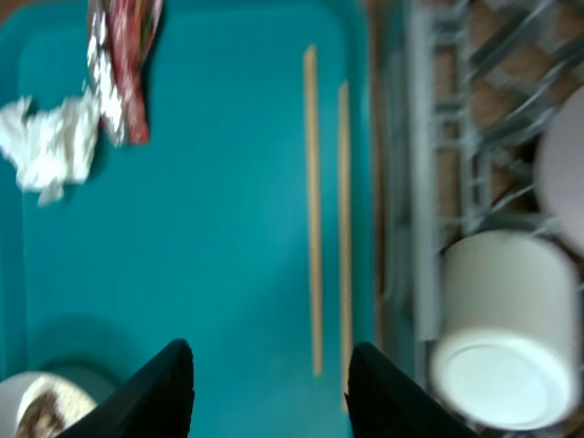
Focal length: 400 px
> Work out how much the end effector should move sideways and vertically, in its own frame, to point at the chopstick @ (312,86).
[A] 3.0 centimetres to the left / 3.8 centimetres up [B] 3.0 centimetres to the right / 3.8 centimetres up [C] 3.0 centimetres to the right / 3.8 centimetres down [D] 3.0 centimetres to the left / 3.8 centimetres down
B
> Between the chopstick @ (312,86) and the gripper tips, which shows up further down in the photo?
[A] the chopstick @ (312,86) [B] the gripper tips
B
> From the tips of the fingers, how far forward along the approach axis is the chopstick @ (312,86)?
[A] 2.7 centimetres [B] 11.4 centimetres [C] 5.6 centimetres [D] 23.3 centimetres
D
